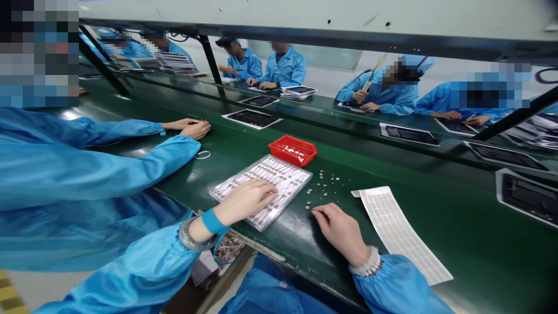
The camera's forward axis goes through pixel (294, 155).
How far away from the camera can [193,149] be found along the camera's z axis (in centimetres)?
47.1

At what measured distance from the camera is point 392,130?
78.9cm

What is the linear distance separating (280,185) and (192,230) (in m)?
0.197

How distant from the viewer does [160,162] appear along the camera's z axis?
36.7 cm

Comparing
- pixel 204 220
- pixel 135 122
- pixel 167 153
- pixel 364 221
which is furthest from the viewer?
pixel 135 122

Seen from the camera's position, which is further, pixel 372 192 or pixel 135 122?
pixel 135 122

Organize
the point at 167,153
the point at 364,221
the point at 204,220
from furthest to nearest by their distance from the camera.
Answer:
the point at 167,153 > the point at 364,221 > the point at 204,220

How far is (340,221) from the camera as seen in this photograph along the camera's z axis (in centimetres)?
25.5

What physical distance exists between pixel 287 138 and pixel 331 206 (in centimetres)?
33.4

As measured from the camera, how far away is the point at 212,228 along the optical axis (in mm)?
207

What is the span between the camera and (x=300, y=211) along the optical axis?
1.118ft

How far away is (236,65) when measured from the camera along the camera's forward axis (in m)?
1.499

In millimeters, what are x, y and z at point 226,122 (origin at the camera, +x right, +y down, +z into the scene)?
(-340, -221, 678)

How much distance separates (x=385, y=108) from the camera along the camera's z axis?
100.4cm

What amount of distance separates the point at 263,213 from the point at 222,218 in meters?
0.100

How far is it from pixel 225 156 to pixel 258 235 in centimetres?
34.9

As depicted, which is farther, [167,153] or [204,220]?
[167,153]

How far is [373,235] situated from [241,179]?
1.206 ft

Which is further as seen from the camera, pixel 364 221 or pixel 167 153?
pixel 167 153

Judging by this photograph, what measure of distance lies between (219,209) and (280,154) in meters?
0.261

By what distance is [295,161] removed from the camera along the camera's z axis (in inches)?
16.74

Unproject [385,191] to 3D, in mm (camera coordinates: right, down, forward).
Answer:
(252, 129, 373)

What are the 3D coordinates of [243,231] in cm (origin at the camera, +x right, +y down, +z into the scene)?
(-11.4, 22.3, 30.0)
